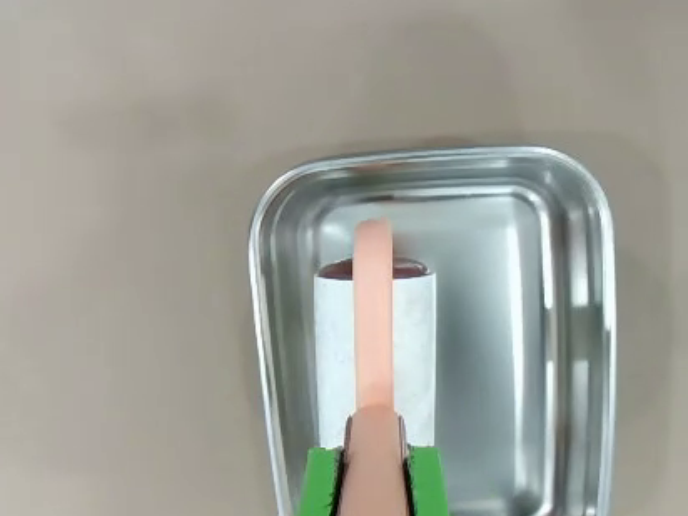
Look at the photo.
[INFO] viewer distance to the small steel pan at column 566, row 349 (inches): 9.7
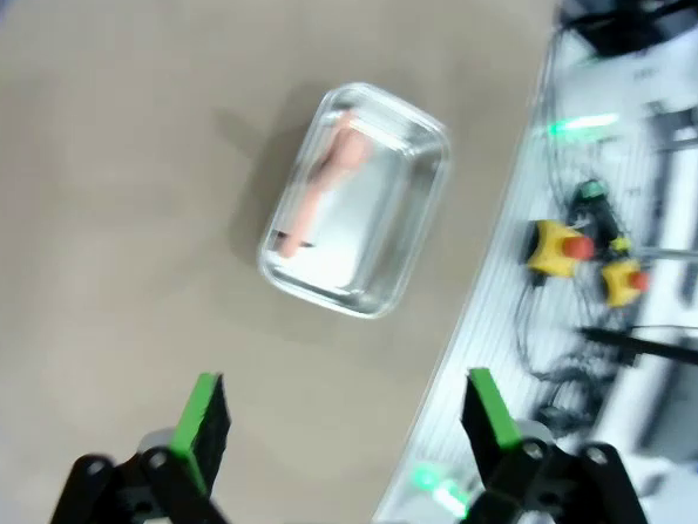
[INFO] viewer distance to pixel column 9, row 92 (inches): 11.2
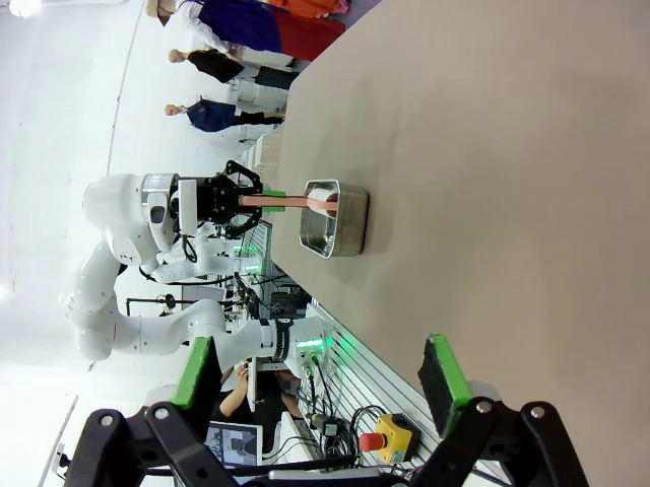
[INFO] viewer distance to the pan at column 336, row 227 (inches): 21.6
